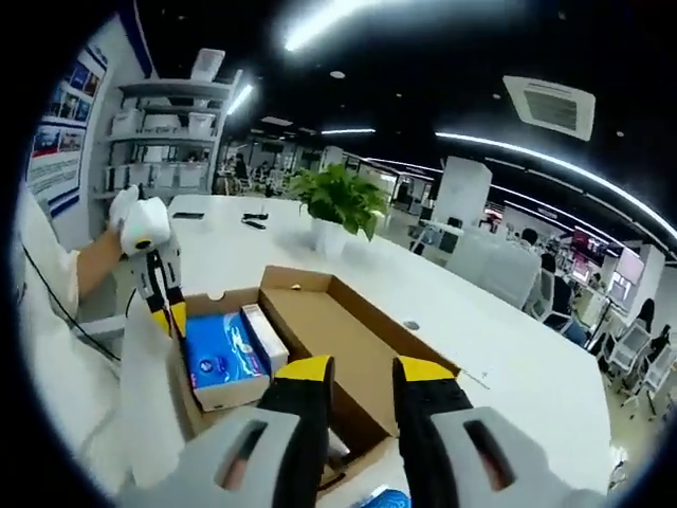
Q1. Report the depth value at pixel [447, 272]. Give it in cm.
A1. approx. 101.9 cm

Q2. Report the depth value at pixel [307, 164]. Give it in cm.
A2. approx. 517.3 cm

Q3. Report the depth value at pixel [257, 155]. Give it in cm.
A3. approx. 489.1 cm

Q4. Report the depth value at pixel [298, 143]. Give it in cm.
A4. approx. 501.8 cm

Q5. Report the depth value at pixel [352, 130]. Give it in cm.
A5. approx. 484.7 cm

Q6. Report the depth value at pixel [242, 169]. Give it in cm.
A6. approx. 448.9 cm

